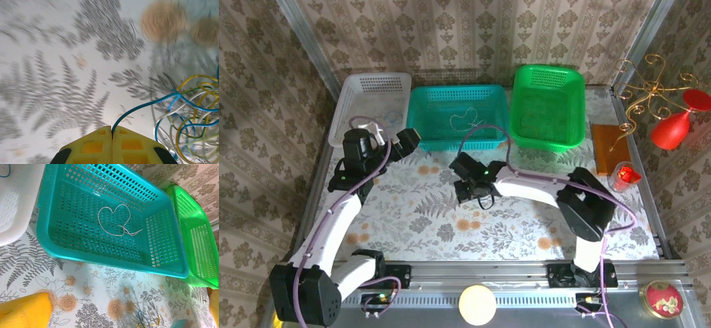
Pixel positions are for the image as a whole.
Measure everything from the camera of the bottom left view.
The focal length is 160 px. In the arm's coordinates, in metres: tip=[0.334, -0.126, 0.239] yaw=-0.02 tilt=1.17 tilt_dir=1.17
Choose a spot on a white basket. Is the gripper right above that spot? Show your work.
White basket: pixel (19, 195)
Going straight down, the gripper lands at: (32, 325)
Offset right in the picture ≈ -0.079 m
Offset up in the picture ≈ 0.141 m
Picture right, in the arm's axes = (cos(yaw), sin(yaw)) = (cos(-0.02), sin(-0.02)) = (1.000, -0.020)
Picture up, in the arm's axes = (-sin(yaw), cos(yaw)) = (0.020, 1.000)
Move = offset right * picture right + offset up * picture up = -0.079 * (1.000, -0.020) + 0.141 * (0.020, 1.000) = (-0.076, 0.143) m
New position = tip + move = (0.334, -0.126) + (-0.076, 0.143) = (0.258, 0.017) m
Length of the move = sqrt((-0.076)^2 + 0.143^2) = 0.162 m
Lined up (within 0.02 m)? 0.162 >= 0.02, so no
